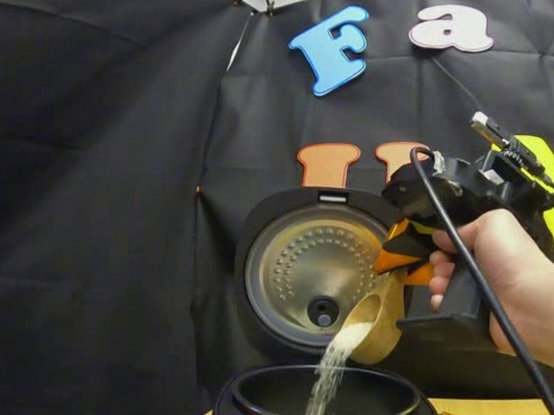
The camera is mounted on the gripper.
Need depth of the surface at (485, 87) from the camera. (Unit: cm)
72.4
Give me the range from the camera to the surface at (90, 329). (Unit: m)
0.735
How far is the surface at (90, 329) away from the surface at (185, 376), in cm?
28.1
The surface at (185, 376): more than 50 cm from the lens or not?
yes
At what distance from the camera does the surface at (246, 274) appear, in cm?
41.2
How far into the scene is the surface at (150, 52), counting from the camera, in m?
0.927
